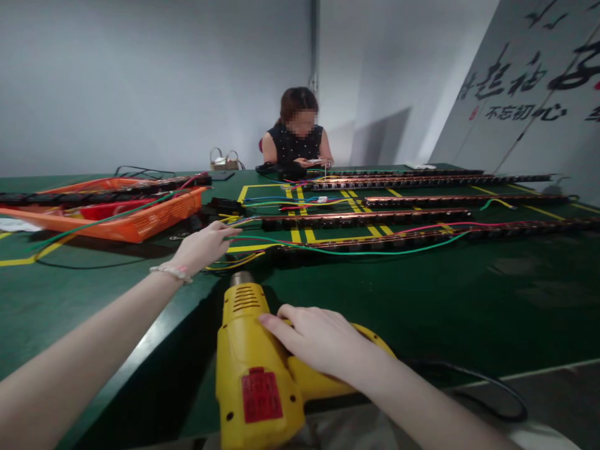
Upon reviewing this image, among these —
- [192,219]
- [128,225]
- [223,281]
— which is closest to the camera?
[223,281]

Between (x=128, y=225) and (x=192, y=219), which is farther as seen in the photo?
(x=192, y=219)

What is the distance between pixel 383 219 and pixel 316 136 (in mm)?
939

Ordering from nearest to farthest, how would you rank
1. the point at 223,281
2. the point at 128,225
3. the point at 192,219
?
the point at 223,281
the point at 128,225
the point at 192,219

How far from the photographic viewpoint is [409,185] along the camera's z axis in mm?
815

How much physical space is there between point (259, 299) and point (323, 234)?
291mm

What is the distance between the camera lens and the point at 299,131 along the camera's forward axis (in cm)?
103.9

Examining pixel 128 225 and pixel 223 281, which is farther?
pixel 128 225

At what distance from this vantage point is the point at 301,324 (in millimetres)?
225

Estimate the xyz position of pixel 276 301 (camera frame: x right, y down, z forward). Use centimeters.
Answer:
(-3.7, 17.1, 33.8)

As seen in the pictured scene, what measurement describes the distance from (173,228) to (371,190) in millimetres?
709

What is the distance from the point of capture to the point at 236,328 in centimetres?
23.5

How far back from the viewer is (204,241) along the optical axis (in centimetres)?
33.8

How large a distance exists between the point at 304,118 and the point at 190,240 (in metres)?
1.013

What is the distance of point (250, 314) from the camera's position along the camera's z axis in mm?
249

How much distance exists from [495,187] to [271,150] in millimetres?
1160

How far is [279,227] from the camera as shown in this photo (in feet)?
1.800

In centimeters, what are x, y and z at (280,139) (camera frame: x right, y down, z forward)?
(-10.8, -67.7, 120.8)

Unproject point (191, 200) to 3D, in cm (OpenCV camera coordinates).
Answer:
(-31.2, -9.6, 61.2)

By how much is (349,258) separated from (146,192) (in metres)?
0.623

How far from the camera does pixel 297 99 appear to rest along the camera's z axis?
928 millimetres

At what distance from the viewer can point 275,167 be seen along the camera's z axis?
914 mm
